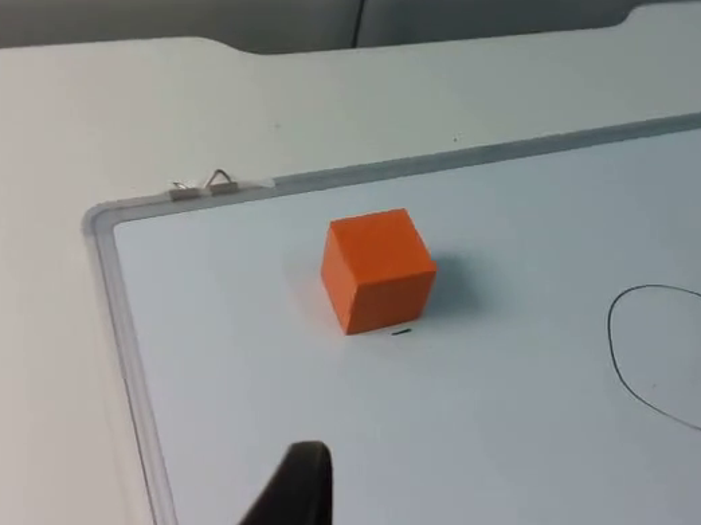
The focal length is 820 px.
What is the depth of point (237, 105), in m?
0.621
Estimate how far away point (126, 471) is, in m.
0.424
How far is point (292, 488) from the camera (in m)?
0.097
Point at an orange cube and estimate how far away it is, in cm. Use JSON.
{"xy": [376, 263], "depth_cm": 46.3}
